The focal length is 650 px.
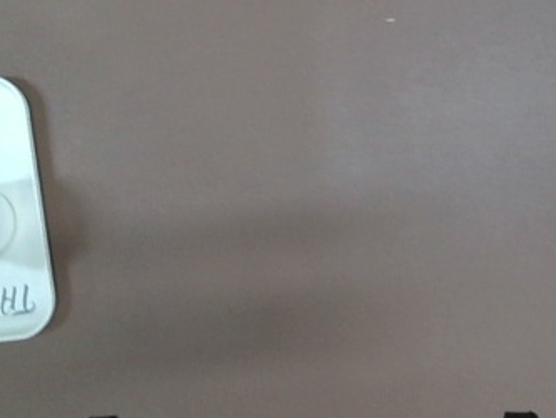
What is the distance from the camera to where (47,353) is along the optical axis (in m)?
0.576

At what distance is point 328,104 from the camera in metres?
0.517

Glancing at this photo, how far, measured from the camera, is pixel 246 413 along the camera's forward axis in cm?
54.7

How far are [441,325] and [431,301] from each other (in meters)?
0.021

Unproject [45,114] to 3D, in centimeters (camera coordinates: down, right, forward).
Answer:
(-7.9, -19.2, 56.2)

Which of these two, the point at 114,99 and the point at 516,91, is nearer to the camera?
the point at 516,91

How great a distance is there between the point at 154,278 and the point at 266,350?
0.110 m

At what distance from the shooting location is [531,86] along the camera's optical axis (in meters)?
0.486

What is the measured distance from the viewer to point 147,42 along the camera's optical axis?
1.775ft

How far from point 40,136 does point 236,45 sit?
18.2 centimetres

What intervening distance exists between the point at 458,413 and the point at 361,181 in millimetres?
203

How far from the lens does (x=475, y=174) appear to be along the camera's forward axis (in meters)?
0.499

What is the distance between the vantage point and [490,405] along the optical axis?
1.668 ft

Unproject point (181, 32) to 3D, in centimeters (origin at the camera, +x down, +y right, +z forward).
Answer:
(-14.4, -7.8, 53.5)

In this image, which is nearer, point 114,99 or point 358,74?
point 358,74

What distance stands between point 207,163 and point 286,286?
12.0 centimetres

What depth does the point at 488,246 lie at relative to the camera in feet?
1.642

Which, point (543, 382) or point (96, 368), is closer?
point (543, 382)

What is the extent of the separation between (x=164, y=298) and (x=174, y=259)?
0.110 feet

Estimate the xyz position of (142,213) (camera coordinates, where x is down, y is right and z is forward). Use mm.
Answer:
(3, -110, 552)

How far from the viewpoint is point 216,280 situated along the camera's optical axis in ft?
1.785
